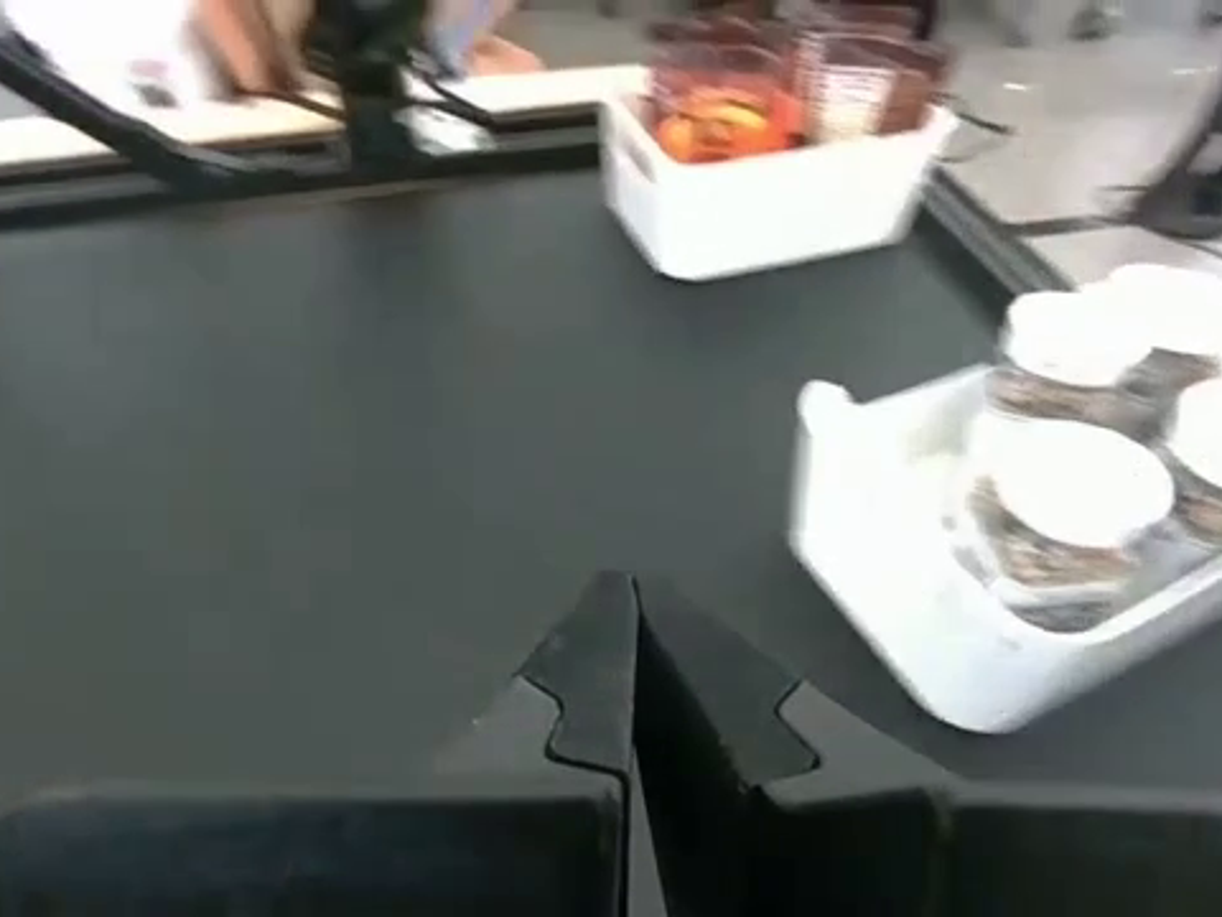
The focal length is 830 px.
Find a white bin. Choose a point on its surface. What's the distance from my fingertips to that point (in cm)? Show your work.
Where the fingertips would meet: at (637, 604), depth ~ 10.9 cm
White bin: at (800, 205), depth ~ 52.1 cm
Ahead = object depth - fingertip depth = 52.1 - 10.9 = 41.2 cm
Right of the fingertips ~ 14.3 cm
Down from the fingertips ~ -18.2 cm
Total distance = sqrt(ahead**2 + right**2 + down**2) = sqrt(41.2**2 + 14.3**2 + (-18.2)**2) = 47.3 cm
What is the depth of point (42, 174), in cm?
61.2
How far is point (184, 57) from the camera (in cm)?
197.8
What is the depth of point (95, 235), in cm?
57.9
